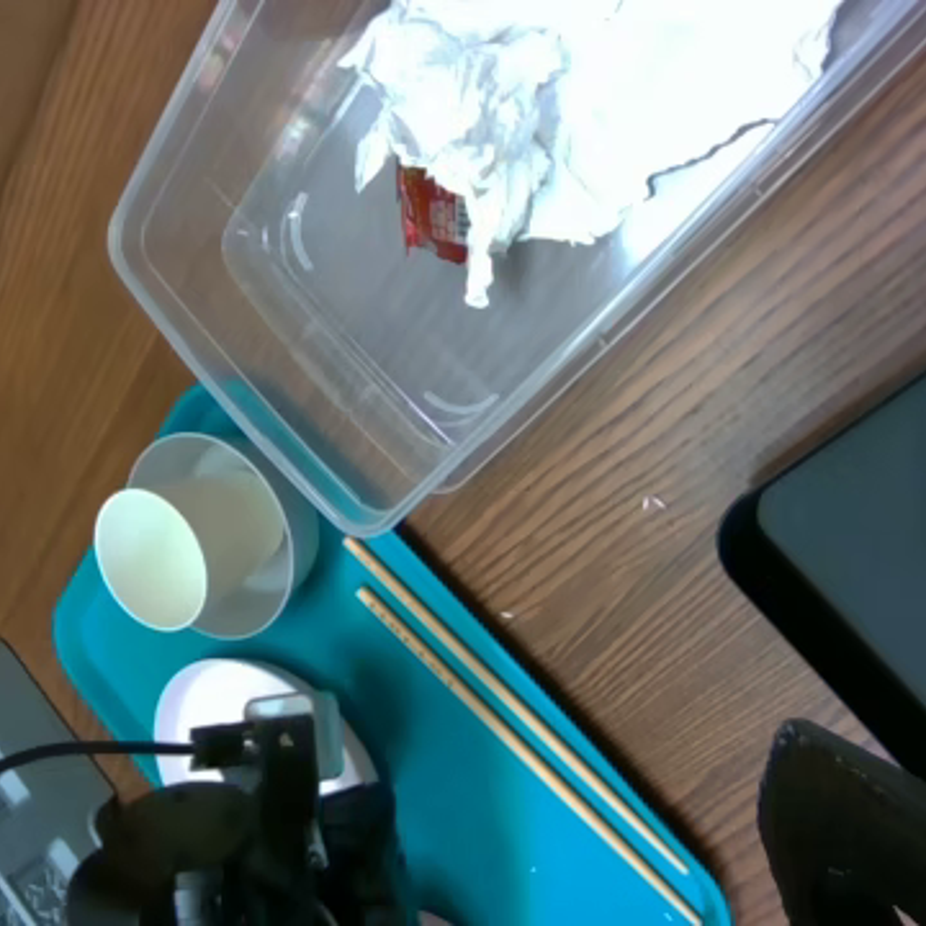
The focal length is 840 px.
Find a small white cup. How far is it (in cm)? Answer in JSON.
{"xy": [191, 536], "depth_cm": 41.0}
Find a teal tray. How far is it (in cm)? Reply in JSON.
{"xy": [510, 862], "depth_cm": 46.8}
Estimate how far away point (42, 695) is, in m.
0.679
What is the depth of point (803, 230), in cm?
32.4
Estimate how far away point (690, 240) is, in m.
0.341
